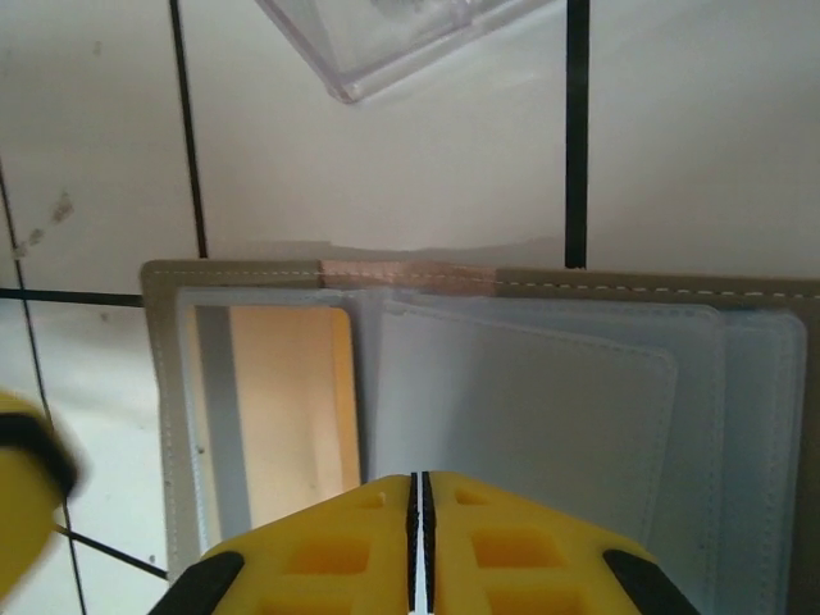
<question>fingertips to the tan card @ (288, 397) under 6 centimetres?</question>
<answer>yes</answer>
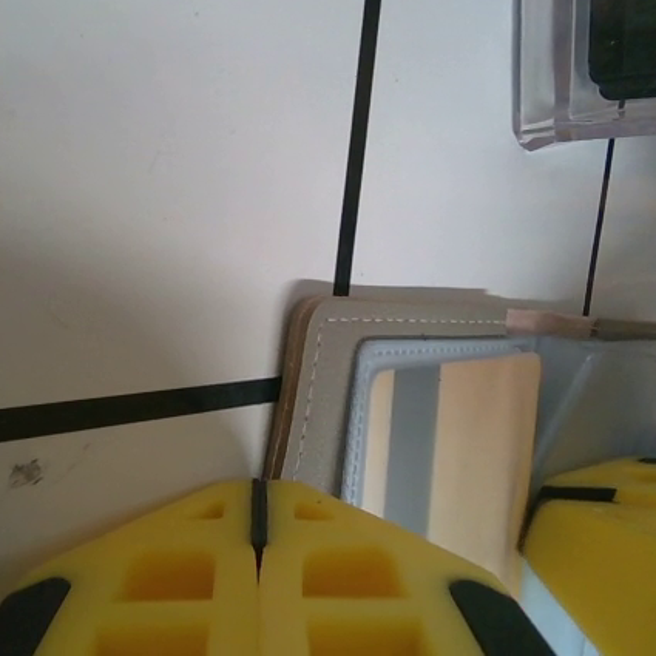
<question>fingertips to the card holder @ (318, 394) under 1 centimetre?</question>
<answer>no</answer>
